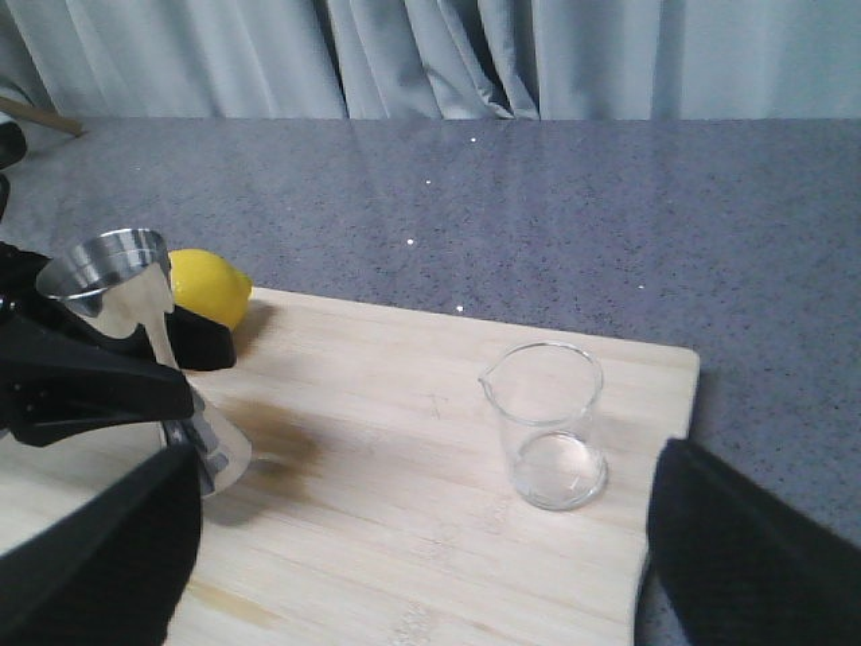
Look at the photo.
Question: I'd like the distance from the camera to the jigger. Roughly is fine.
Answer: The jigger sits about 26cm away.

